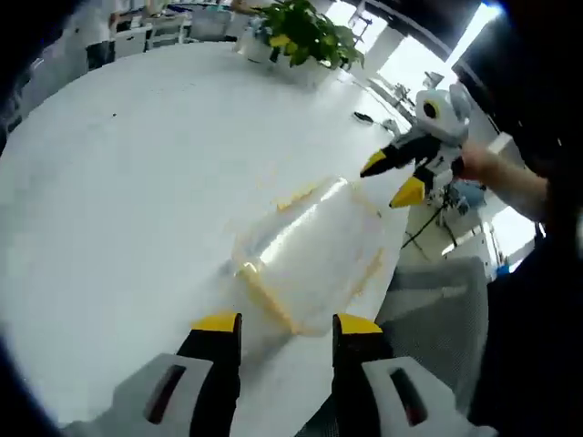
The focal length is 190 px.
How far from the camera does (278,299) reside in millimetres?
138

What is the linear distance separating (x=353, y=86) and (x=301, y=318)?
143.1 centimetres

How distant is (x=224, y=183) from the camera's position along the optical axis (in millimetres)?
253

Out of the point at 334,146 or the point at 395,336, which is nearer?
the point at 395,336

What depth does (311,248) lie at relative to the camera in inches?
6.69

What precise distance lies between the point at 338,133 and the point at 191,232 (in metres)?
0.45

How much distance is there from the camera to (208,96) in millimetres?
338

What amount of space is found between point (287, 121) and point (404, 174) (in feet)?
1.44

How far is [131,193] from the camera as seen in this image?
18.6 cm

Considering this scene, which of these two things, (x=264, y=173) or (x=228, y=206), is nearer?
(x=228, y=206)

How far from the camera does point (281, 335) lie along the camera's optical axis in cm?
19.0

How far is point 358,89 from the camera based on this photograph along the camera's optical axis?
102.1 cm

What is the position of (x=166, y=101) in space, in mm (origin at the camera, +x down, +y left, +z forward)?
(-262, 264, 284)

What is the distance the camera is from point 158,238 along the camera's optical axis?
182mm

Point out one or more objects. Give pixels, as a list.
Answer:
- clear plastic container (310,250)
- white table (118,182)
- potted plant (305,36)
- grey mesh chair (437,300)

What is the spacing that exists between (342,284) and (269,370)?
0.12 meters

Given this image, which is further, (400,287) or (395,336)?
(400,287)

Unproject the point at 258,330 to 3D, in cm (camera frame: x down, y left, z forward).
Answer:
(11.3, 3.4, 18.4)
